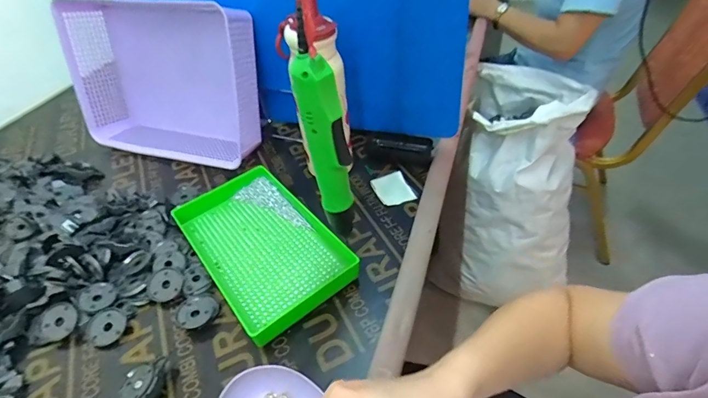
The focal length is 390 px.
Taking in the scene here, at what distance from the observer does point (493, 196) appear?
2.934 feet

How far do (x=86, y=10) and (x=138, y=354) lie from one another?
0.558m

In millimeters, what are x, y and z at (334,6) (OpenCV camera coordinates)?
(-28, -282, 563)

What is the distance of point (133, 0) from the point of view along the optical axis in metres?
0.622

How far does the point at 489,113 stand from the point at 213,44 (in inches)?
29.04

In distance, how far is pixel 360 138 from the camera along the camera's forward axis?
2.270 ft

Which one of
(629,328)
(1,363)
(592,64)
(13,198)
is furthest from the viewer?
(592,64)

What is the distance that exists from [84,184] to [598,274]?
1.336 meters

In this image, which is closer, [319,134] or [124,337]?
[319,134]

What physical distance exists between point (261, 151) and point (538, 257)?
713 millimetres

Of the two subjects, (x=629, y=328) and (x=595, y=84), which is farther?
(x=595, y=84)

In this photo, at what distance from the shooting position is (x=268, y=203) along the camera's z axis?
56.6 centimetres

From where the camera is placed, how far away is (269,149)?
2.241 feet

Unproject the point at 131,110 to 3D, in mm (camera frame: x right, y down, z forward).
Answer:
(-417, -166, 723)

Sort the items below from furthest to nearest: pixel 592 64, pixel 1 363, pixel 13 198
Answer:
pixel 592 64
pixel 13 198
pixel 1 363

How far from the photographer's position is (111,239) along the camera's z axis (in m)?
0.517

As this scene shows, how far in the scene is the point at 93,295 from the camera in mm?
475

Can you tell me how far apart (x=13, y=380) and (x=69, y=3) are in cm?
54.5

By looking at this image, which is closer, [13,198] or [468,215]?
[13,198]

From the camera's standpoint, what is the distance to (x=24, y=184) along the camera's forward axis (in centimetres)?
62.5

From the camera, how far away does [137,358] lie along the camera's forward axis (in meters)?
0.429

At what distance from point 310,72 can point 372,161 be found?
338mm

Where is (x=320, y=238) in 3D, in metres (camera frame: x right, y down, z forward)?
(-0.045, 0.052, 0.515)
